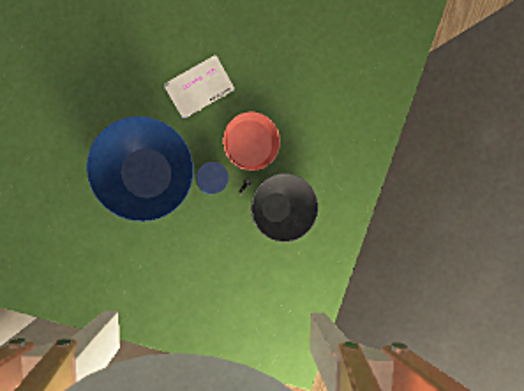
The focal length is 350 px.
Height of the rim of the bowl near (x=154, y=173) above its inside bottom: 6 cm
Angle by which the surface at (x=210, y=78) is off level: 0 deg
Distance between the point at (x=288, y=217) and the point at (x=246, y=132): 14 cm
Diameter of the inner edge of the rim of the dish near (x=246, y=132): 8 cm
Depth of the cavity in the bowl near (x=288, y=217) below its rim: 5 cm
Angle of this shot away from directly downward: 12 deg
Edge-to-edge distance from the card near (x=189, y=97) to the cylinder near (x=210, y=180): 7 cm
